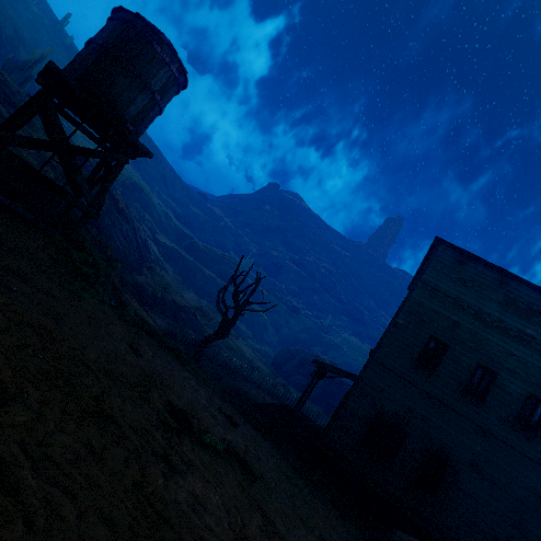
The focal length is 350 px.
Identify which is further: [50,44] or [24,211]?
[50,44]

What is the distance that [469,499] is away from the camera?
12.1 meters

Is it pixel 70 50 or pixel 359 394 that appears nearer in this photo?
pixel 359 394

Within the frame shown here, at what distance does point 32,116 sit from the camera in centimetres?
895

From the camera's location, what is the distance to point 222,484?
4853 millimetres

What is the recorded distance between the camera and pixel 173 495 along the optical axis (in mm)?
3283

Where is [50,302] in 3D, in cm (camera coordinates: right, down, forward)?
(-381, 57, 637)

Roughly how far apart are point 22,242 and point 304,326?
72.7 metres

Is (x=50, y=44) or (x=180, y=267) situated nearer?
(x=180, y=267)

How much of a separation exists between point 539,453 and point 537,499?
4.96ft

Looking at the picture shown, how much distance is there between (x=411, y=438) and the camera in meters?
13.1

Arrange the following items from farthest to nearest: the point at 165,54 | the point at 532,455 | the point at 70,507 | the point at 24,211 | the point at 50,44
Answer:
the point at 50,44 > the point at 532,455 > the point at 24,211 > the point at 165,54 > the point at 70,507

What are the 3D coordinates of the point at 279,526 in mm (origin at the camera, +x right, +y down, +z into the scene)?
(156, 3920, 5310)

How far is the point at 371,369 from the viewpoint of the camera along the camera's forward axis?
14.3 meters

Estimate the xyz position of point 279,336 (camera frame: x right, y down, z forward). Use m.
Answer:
(2.11, 13.70, 71.83)

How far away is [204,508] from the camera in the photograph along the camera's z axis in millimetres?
3658

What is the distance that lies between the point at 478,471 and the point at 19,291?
15.0 meters

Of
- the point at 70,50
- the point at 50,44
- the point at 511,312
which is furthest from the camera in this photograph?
the point at 70,50

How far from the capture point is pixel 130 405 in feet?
15.7

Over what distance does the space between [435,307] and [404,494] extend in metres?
7.30

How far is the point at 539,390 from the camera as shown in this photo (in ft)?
41.6

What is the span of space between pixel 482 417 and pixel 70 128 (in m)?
58.9

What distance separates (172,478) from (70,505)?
1870 millimetres
